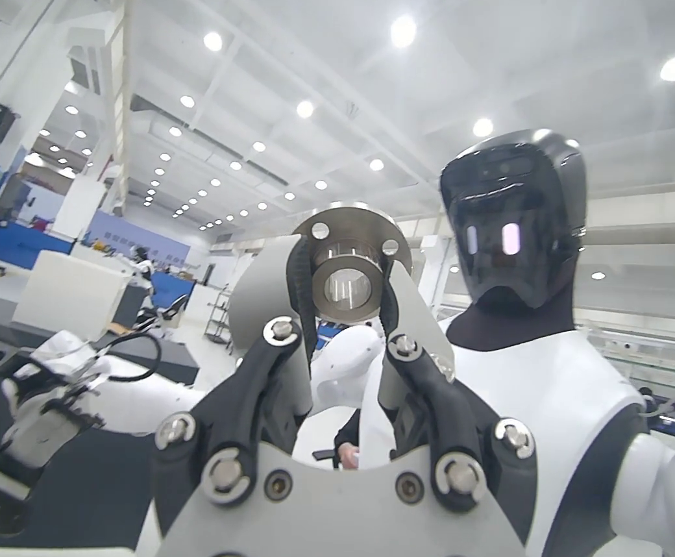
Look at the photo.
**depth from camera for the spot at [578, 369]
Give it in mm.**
309

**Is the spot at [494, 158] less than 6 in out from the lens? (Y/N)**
N

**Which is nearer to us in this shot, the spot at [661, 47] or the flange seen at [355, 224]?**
flange seen at [355, 224]

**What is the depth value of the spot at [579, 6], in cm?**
305.2

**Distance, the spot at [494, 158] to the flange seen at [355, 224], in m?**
0.312

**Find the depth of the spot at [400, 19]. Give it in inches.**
150.4

